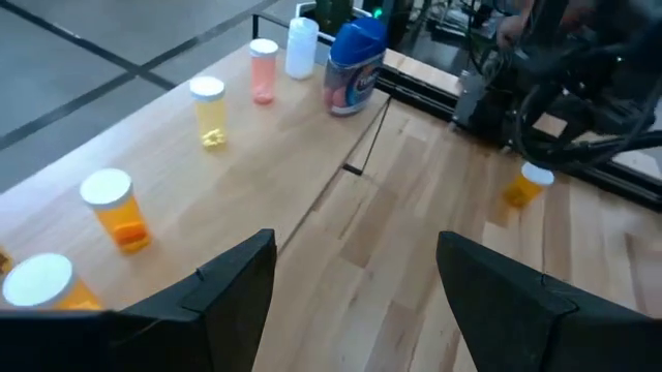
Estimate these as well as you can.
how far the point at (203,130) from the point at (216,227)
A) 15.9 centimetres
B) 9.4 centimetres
B)

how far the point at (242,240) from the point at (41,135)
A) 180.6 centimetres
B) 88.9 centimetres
A)

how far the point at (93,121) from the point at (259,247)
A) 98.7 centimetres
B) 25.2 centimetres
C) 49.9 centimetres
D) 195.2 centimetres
D)

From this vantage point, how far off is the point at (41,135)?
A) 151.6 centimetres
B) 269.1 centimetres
A)

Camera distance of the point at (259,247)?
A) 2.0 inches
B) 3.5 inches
B)

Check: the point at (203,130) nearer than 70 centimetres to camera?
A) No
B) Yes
B)

